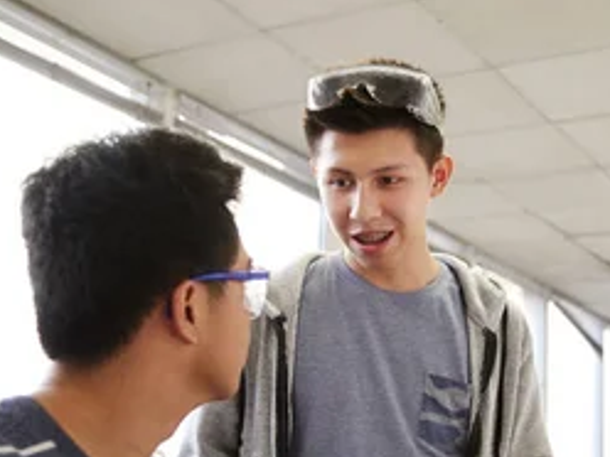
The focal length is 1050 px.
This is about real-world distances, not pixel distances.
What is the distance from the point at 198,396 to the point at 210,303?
113 millimetres

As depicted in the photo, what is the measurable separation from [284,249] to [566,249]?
2.31 metres

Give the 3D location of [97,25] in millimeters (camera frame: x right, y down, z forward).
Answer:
(-779, -770, 4305)

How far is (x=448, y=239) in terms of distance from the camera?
665cm

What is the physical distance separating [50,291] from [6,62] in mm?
3293

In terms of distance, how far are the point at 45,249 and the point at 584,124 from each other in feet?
13.3

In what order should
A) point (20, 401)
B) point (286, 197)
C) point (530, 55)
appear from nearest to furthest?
point (20, 401), point (530, 55), point (286, 197)

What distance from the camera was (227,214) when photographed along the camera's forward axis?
4.03ft

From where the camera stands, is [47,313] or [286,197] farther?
[286,197]

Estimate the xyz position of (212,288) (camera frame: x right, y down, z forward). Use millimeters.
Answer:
(-100, 68, 1191)

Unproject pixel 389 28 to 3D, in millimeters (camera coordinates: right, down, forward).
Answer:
(330, -763, 4092)

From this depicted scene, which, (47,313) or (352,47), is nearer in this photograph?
(47,313)

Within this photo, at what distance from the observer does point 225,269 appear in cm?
121

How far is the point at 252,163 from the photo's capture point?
530cm

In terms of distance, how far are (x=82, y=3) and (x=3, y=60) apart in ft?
1.23

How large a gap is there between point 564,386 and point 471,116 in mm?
3880

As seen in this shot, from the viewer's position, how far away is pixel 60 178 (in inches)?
45.5

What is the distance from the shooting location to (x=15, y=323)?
4.08m

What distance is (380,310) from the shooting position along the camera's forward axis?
1.65 m

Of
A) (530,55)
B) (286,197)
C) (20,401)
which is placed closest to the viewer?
(20,401)

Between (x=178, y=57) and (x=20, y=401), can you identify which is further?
(x=178, y=57)

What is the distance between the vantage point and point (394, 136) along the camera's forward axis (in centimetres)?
167

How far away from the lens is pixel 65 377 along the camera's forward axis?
1.13 meters
